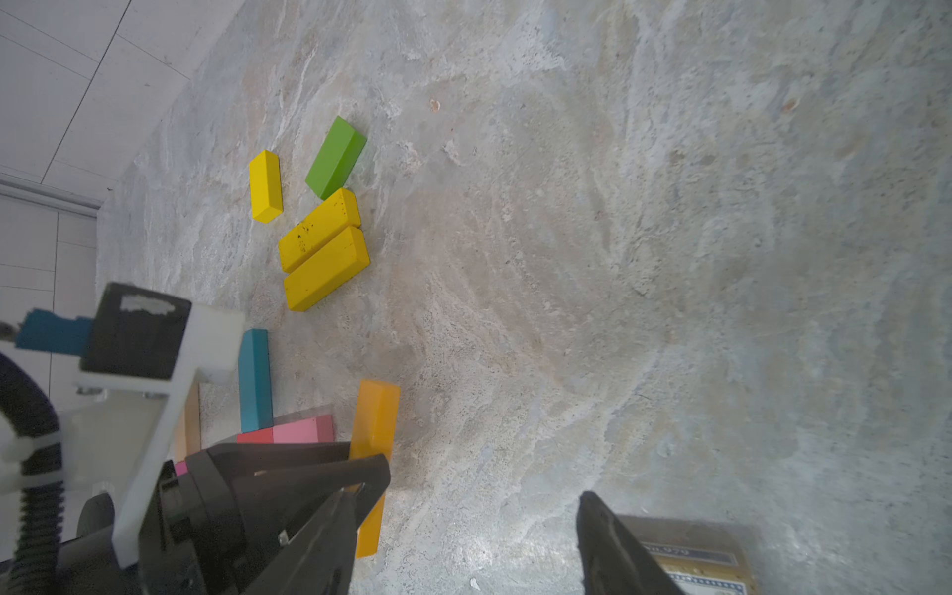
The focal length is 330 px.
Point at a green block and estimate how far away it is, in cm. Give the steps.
Position in the image: (342, 147)
Edges: (318, 152), (351, 169)
Apparent size = √((351 − 318)² + (169 − 152)²) = 37 px
Physical size ≈ 3.2 cm
Distance from the camera = focal length × physical size ÷ apparent size = 330 × 3.2 ÷ 37 = 28.5 cm
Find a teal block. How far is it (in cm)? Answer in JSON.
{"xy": [253, 356], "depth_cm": 31.8}
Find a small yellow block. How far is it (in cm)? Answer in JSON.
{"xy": [266, 174], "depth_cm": 33.1}
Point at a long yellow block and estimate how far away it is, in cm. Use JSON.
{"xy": [378, 397], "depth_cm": 19.4}
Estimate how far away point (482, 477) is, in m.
0.21
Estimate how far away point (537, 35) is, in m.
0.21
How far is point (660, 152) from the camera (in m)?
0.17
